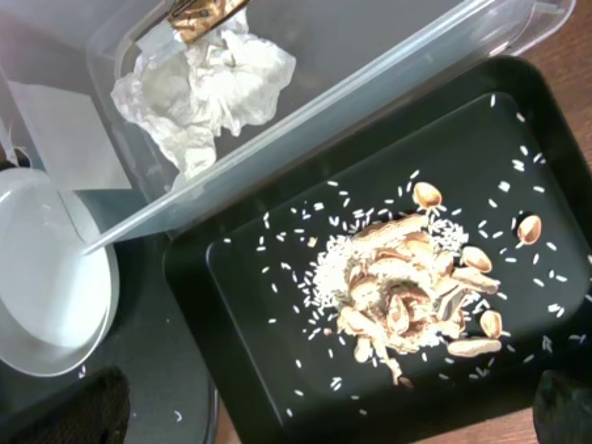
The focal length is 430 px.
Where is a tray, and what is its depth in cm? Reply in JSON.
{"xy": [485, 123], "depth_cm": 27.1}
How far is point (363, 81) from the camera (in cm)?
19.3
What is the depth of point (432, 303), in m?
0.28
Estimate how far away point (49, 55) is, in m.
0.31
